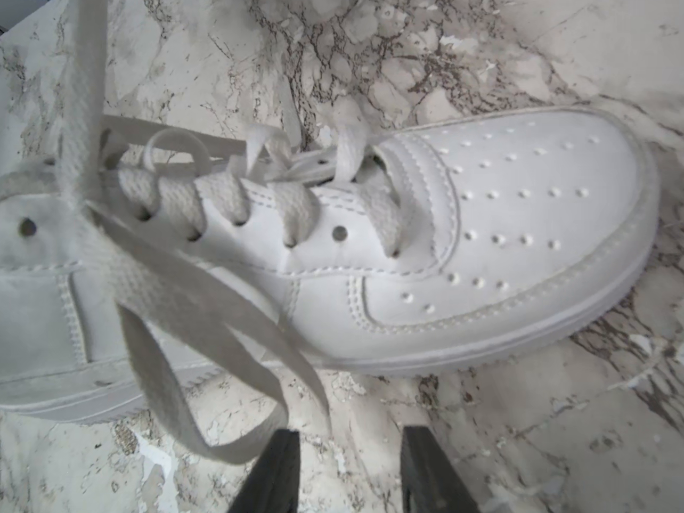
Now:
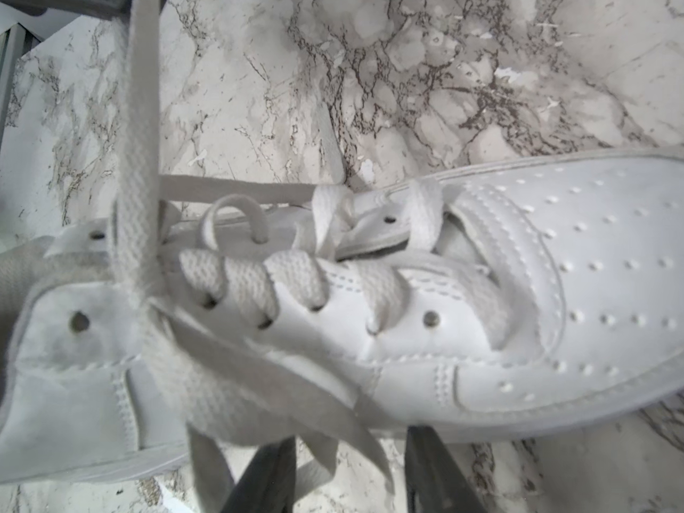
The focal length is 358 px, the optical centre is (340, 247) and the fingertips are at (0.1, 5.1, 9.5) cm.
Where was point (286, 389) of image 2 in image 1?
[208, 288]
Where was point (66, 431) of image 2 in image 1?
[17, 333]
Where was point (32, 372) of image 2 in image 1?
out of view
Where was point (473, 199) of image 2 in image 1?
[397, 143]
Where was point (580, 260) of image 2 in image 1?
[480, 190]
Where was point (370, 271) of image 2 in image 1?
[284, 187]
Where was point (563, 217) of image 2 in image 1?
[472, 157]
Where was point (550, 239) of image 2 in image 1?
[456, 174]
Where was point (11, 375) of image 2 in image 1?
out of view
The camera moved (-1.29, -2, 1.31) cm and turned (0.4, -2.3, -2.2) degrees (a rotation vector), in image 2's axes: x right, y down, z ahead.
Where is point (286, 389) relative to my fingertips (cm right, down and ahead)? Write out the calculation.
In image 1: (208, 288)
Lens distortion: small
Without the rotation = (208, 288) rotated by (-0.4, 2.3, 2.2) degrees = (223, 285)
Shift in y = 285 - 389 = -104 px
Pixels from centre = 285 - 247 = 38 px
Depth = (focal length * move down - pixels from centre * move ahead) / shift = (358 * (-2) - 38 * 1.31) / (-104) = (-716 - 49.78) / (-104) = -765.78 / (-104) = 7.4 cm
Right of the camera: about -1.1 cm
Down from the camera: about 2.7 cm
Offset = (right, down, depth) - fingertips = (-1.1, 2.7, 7.4) - (0.1, 5.1, 9.5) = (-1.2, -2.4, -2.1) cm
Between the fingers? no
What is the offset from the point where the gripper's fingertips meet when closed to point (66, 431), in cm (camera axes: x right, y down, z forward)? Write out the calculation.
In image 1: (17, 333)
Lens distortion: small
Without the rotation = (17, 333) rotated by (-0.4, 2.3, 2.2) degrees = (39, 321)
Shift in y = 321 - 431 = -110 px
Pixels from centre = 321 - 247 = 74 px
Depth = (focal length * move down - pixels from centre * move ahead) / shift = (358 * (-2) - 74 * 1.31) / (-110) = (-716 - 96.94) / (-110) = -812.94 / (-110) = 7.4 cm
Right of the camera: about -5.7 cm
Down from the camera: about 3.5 cm
Offset = (right, down, depth) - fingertips = (-5.7, 3.5, 7.4) - (0.1, 5.1, 9.5) = (-5.8, -1.6, -2.1) cm
Between the fingers? no
